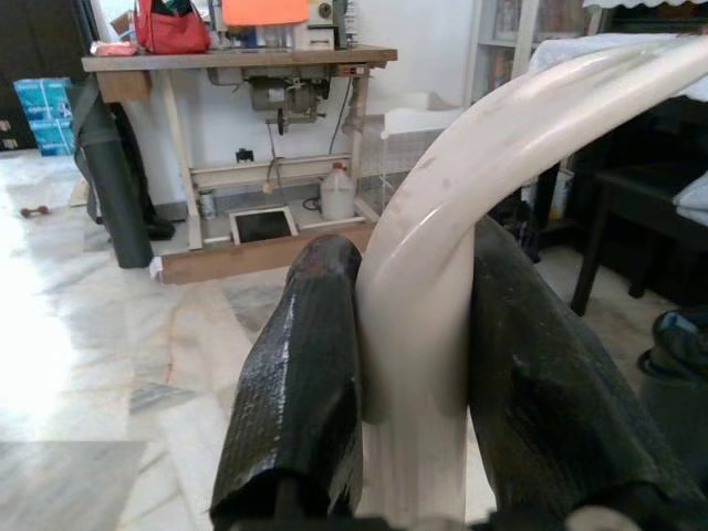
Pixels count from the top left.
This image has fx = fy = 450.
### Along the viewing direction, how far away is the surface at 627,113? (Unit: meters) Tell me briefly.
The z-distance from the camera to the surface at 627,113 is 0.062 meters.

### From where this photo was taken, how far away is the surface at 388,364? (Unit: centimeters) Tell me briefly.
From the viewpoint of this photo, the surface at 388,364 is 7.2 centimeters away.

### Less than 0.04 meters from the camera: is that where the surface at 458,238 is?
no

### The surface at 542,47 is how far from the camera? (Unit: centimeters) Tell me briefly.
In camera coordinates, the surface at 542,47 has a depth of 134.4 centimeters.

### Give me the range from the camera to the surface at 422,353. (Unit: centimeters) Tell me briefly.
From the lens, the surface at 422,353 is about 7.0 centimeters away.

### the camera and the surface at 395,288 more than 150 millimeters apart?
no

